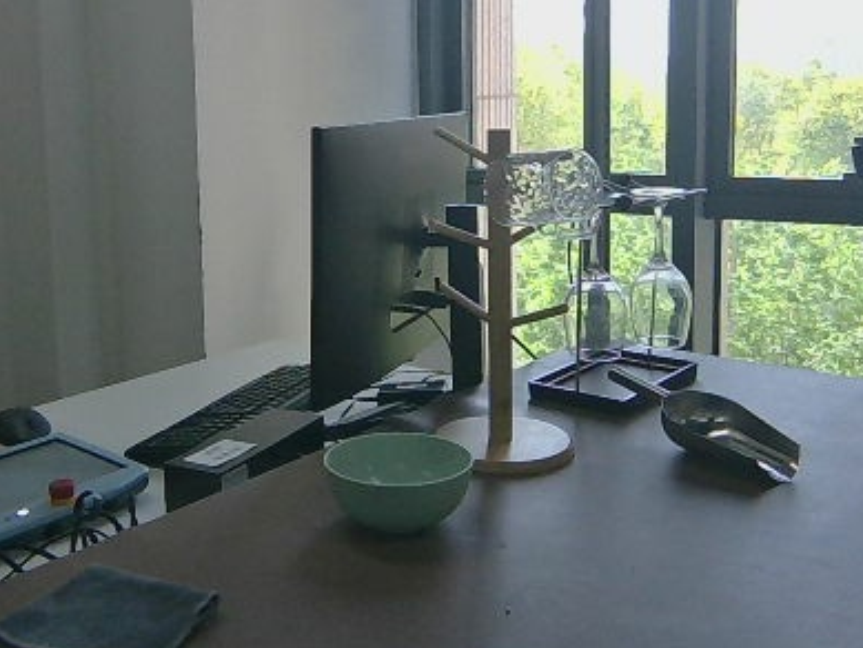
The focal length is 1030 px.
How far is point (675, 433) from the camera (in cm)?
106.7
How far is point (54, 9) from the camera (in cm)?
273.5
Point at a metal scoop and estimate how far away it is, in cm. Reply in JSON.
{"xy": [708, 422], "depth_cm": 108.9}
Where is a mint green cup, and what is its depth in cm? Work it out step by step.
Pixel: (398, 482)
Endpoints: (329, 483), (466, 483)
Apparent size = 466 - 329 = 137 px
Actual size ≈ 11.9 cm
Depth = focal length × actual size / apparent size = 1030 × 11.9 / 137 = 89.5 cm
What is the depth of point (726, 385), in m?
1.311
